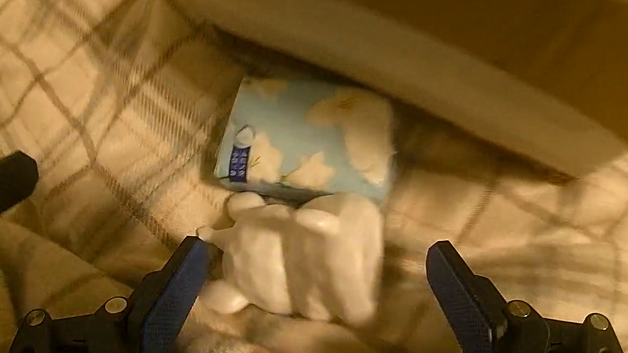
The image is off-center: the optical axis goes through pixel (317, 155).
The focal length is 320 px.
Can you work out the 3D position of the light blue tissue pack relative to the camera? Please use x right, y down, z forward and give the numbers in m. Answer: (-0.005, -0.006, 0.129)
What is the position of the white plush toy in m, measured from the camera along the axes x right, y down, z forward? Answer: (-0.003, 0.037, 0.101)
